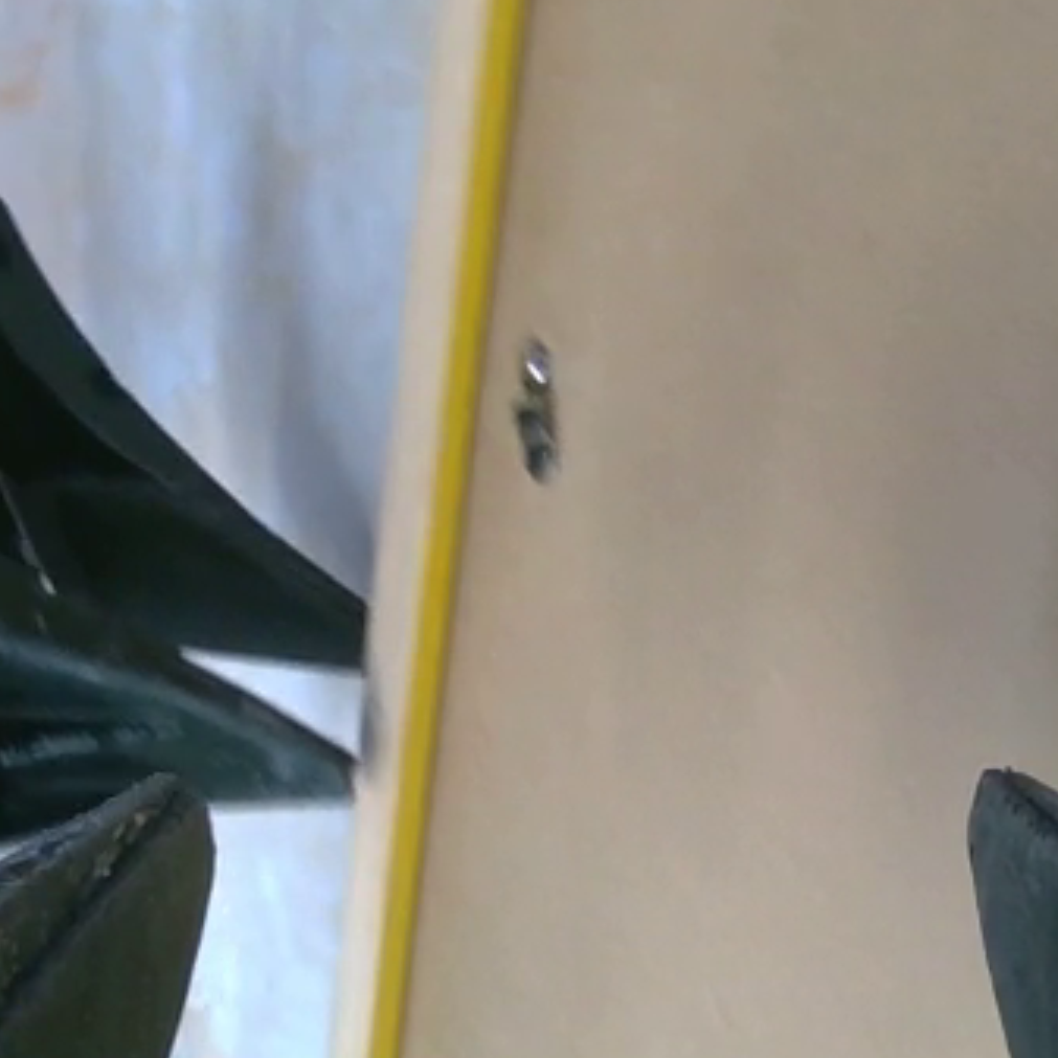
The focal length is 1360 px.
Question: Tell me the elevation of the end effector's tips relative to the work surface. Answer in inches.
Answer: Approximately 2.6 in.

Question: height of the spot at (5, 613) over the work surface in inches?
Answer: Approximately 3.3 in.

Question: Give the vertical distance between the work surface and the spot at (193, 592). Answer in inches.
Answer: Approximately 1.5 in.

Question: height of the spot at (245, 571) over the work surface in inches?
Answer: Approximately 1.3 in.

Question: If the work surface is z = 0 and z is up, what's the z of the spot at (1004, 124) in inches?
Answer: Approximately 0.0 in.

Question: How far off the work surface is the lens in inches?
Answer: Approximately 6.3 in.

